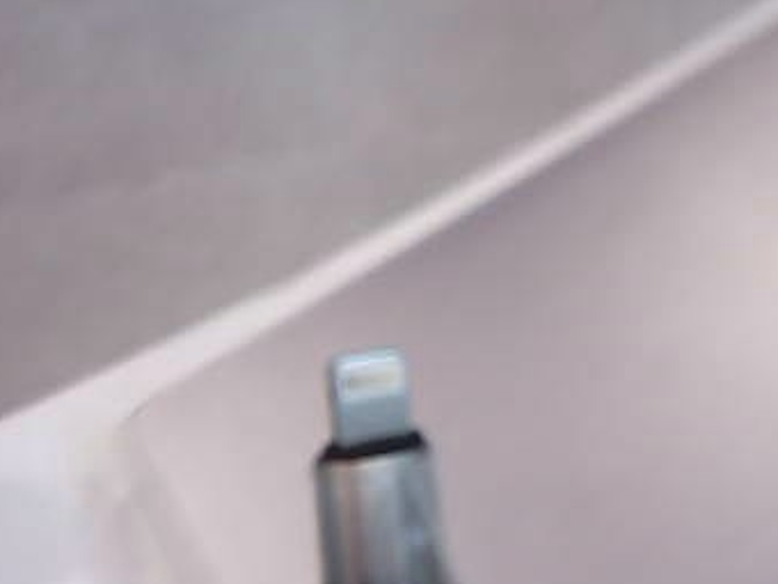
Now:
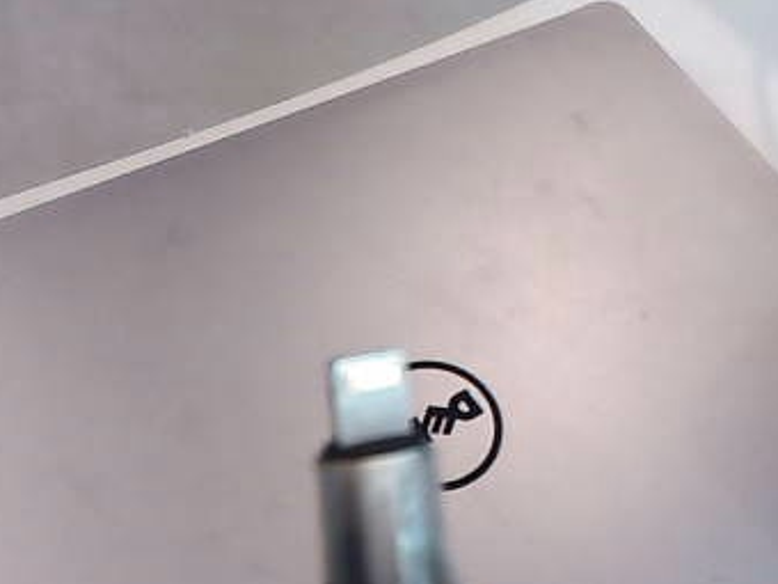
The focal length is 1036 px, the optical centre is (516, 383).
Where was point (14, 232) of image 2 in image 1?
[451, 240]
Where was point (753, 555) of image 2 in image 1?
out of view
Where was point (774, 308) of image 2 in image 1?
out of view
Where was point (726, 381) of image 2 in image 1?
out of view
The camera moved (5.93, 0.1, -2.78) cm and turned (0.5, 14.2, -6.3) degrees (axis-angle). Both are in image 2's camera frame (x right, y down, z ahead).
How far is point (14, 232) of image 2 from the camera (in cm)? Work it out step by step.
Match in image 1: (451, 240)
Lens distortion: small
Without the rotation = (451, 240) rotated by (-0.5, -14.2, 6.3) degrees = (201, 222)
Shift in x = 201 - 14 = 187 px
Pixels from centre = 201 - 516 = -315 px
Depth = (focal length * move right - pixels from centre * move ahead) / shift = (1036 * 5.93 - (-315) * (-2.78)) / 187 = (6143.48 - 875.7) / 187 = 5267.78 / 187 = 28.2 cm
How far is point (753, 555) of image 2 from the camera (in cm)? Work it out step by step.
Match in image 1: out of view, so can't triangulate
Depth by eye: about 29.1 cm
